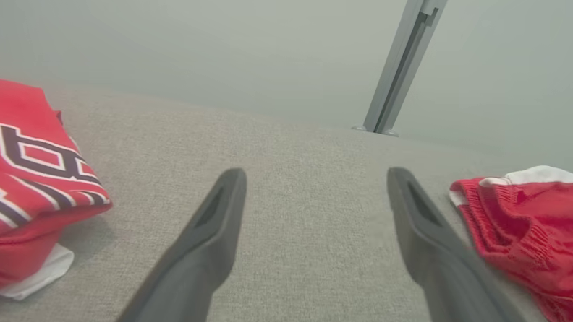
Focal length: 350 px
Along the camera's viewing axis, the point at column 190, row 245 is 3.2 inches out.
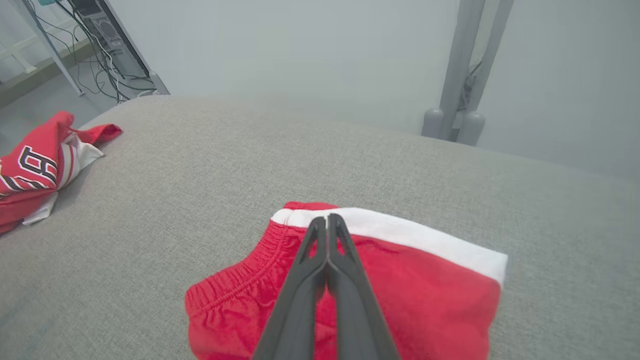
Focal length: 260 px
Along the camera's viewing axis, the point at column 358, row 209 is 6.0 inches out.
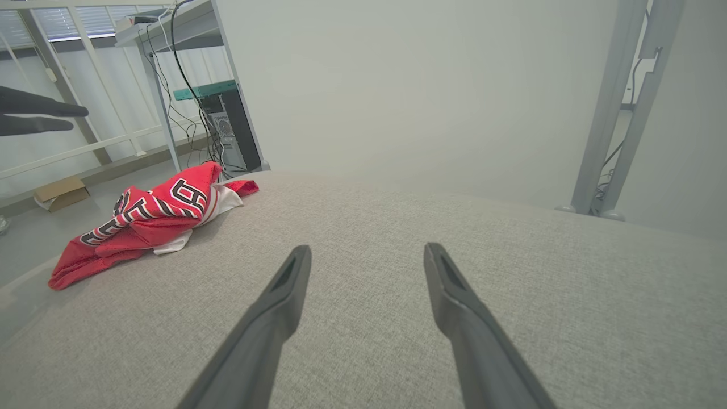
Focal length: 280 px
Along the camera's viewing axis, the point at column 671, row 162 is 16.0 inches out.
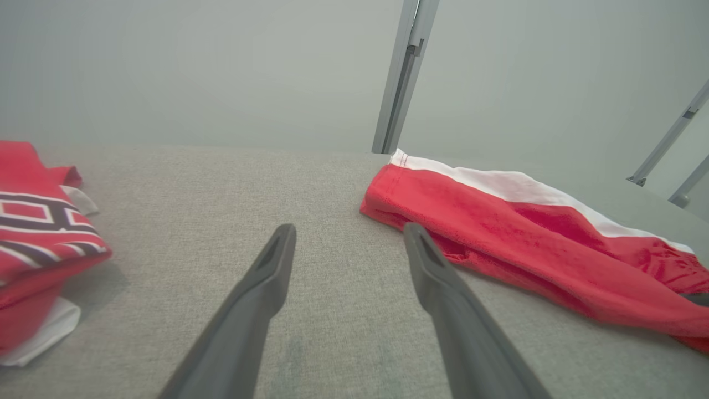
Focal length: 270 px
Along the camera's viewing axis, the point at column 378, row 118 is 25.0 inches out.
